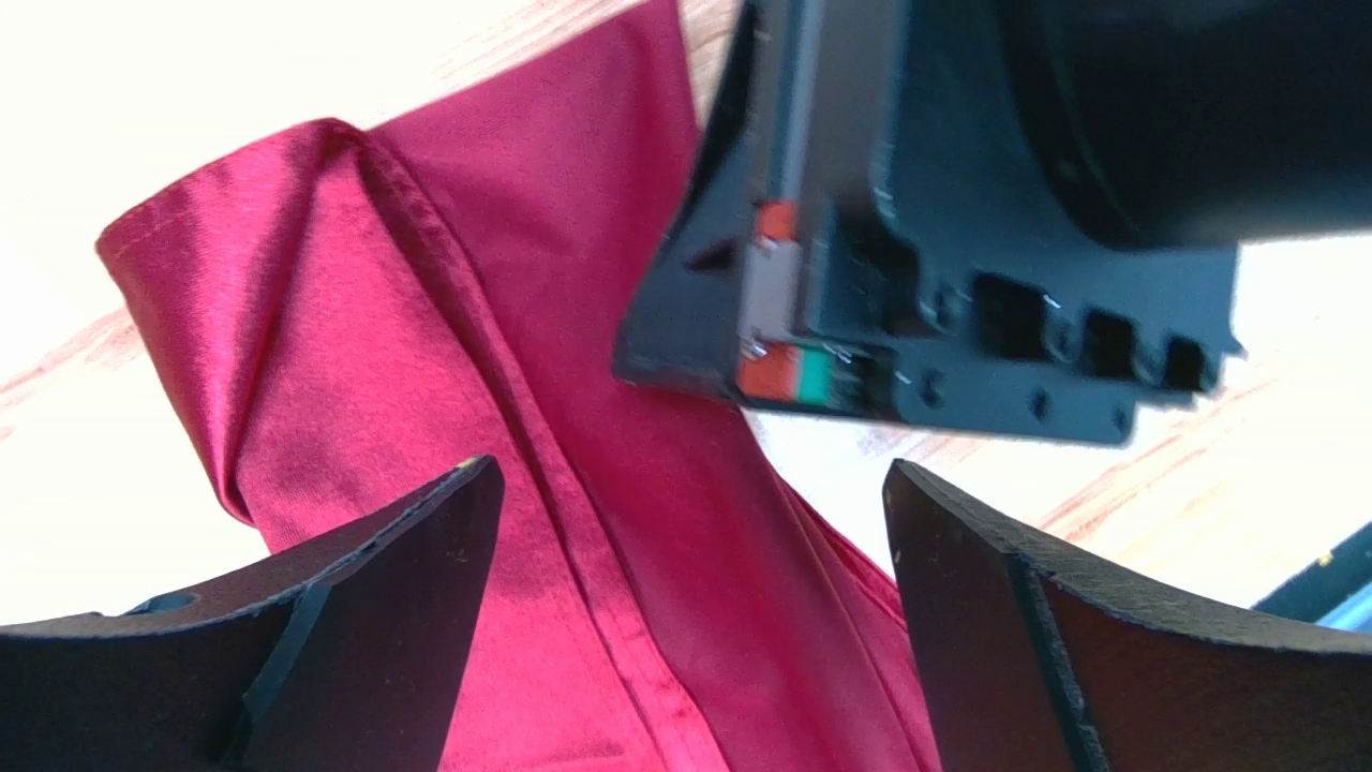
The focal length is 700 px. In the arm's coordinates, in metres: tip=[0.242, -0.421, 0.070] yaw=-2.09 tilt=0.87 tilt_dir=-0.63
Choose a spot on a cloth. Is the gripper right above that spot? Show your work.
Cloth: at (378, 275)
Going straight down, the gripper lands at: (669, 455)
Offset right in the picture ≈ -0.082 m
Offset up in the picture ≈ 0.049 m
Picture right, in the arm's axes = (cos(yaw), sin(yaw)) = (cos(-2.09), sin(-2.09)) = (-0.496, -0.868)
Picture up, in the arm's axes = (-sin(yaw), cos(yaw)) = (0.868, -0.496)
Move = offset right × picture right + offset up × picture up = -0.082 × (-0.496, -0.868) + 0.049 × (0.868, -0.496) = (0.083, 0.047) m
New position = tip + move = (0.242, -0.421) + (0.083, 0.047) = (0.325, -0.374) m
Distance to move = √(0.083² + 0.047²) = 0.095 m
Lined up (within 0.02 m)? 0.095 ≥ 0.02, so no
